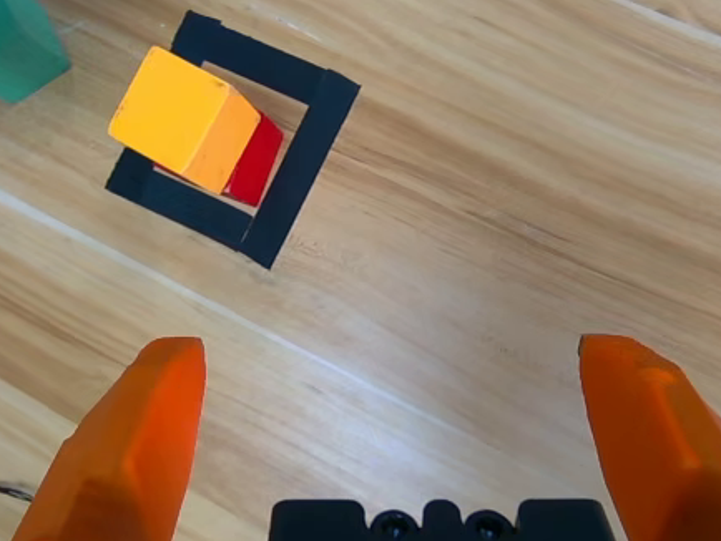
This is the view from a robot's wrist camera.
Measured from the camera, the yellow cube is 252 millimetres away.
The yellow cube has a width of 51 millimetres.
